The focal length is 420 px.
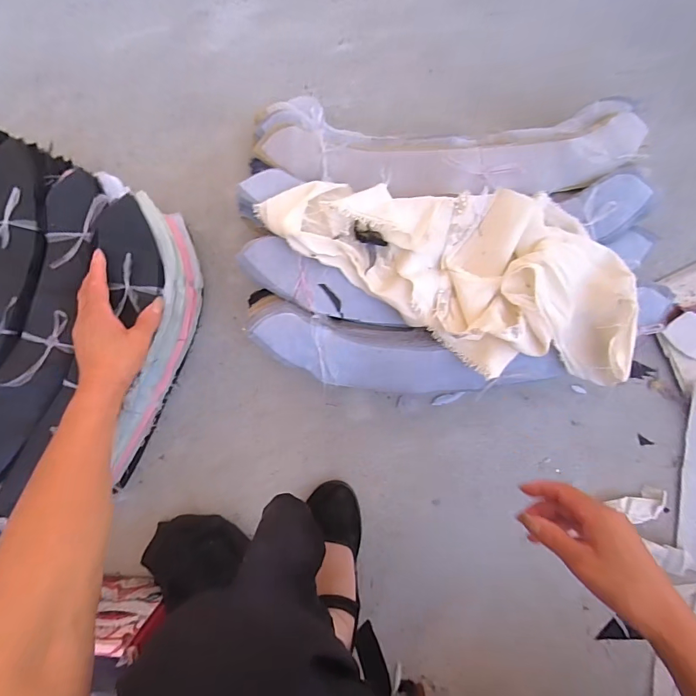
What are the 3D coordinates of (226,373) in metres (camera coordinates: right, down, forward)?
(-0.171, 0.036, 0.591)

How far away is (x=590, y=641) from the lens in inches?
23.17

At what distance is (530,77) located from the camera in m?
0.612

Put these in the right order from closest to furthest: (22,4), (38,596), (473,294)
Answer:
(38,596), (473,294), (22,4)

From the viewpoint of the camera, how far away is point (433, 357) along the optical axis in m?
0.460

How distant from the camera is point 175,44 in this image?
0.601 metres

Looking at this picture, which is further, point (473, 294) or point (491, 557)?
point (491, 557)

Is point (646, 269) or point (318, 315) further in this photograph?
point (646, 269)

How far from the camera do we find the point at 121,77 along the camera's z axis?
1.955 feet

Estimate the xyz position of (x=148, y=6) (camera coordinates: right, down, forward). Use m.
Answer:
(-0.286, -0.491, 0.604)

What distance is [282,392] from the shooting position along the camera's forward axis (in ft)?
1.926

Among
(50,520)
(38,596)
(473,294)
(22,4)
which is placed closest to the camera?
(38,596)

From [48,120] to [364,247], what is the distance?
0.499 metres

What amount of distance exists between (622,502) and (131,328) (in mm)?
658

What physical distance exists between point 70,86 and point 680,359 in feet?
3.116

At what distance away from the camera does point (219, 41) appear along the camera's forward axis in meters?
0.607

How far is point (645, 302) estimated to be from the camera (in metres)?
0.482

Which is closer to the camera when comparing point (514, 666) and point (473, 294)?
point (473, 294)

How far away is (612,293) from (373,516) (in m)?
0.406

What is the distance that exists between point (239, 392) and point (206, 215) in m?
0.252

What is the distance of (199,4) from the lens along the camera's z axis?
60.8 cm

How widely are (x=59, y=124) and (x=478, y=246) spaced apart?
1.941ft

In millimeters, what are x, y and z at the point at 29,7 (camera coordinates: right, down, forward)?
(-445, -476, 589)
